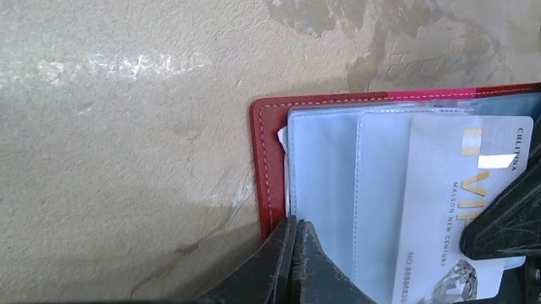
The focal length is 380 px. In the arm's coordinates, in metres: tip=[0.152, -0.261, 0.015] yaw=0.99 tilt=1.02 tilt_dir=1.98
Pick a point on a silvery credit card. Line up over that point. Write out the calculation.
Silvery credit card: pixel (466, 158)
Spot straight below the gripper: (285, 226)
Error right in the picture ≈ 0.054 m
Error up in the picture ≈ 0.028 m
Picture right, in the arm's axes = (cos(yaw), sin(yaw)) = (cos(0.99), sin(0.99)) = (0.549, 0.836)
Picture up, in the arm's axes = (-sin(yaw), cos(yaw)) = (-0.836, 0.549)
Move = error right * picture right + error up * picture up = 0.054 * (0.549, 0.836) + 0.028 * (-0.836, 0.549) = (0.006, 0.061) m
New position = tip + move = (0.152, -0.261) + (0.006, 0.061) = (0.158, -0.200) m
Length of the move = sqrt(0.006^2 + 0.061^2) = 0.061 m
Lined up already (within 0.02 m)? 0.061 >= 0.02, so no
